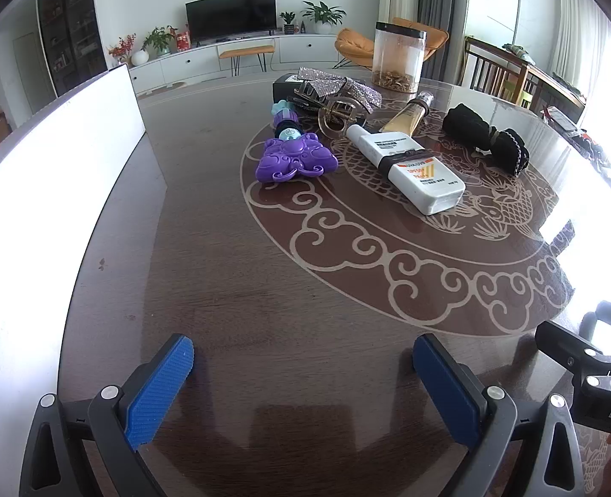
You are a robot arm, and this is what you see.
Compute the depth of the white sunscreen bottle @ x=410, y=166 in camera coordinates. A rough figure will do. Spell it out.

eighteen centimetres

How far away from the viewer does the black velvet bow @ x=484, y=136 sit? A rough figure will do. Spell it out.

twenty-two centimetres

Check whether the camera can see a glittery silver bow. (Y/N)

Y

